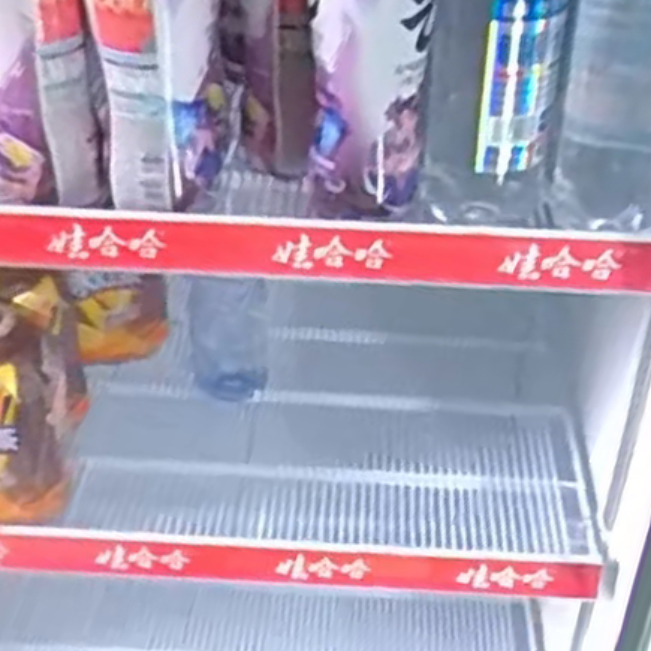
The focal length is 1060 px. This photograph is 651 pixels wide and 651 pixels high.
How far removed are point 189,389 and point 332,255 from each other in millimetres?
356

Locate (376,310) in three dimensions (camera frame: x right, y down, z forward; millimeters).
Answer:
(47, -14, 966)

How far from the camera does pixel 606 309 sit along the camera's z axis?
0.89 metres

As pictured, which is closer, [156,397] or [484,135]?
[484,135]

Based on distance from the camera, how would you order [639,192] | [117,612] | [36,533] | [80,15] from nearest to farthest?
[80,15], [639,192], [36,533], [117,612]

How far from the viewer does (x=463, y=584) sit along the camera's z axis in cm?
74.1

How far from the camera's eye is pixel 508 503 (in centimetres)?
82.7

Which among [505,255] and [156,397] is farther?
[156,397]

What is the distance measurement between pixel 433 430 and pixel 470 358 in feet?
0.31

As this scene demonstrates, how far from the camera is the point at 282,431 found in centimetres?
94.7

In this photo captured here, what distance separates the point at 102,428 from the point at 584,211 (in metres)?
0.50

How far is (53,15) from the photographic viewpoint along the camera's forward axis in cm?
55.6

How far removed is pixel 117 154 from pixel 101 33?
0.07 metres

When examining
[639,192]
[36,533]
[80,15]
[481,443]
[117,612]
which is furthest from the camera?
[117,612]

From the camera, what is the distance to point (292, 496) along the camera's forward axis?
837 mm

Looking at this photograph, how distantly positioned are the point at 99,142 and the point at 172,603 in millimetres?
610

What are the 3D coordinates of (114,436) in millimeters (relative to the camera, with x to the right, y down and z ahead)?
(-189, 99, 955)

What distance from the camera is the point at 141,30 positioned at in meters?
0.54

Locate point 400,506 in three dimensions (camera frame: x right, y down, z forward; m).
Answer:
(0.059, 0.143, 0.839)

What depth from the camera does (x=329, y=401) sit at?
3.021 feet

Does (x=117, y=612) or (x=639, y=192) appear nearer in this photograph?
(x=639, y=192)

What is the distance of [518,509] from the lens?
82.3 cm

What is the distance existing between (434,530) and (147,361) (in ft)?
0.93
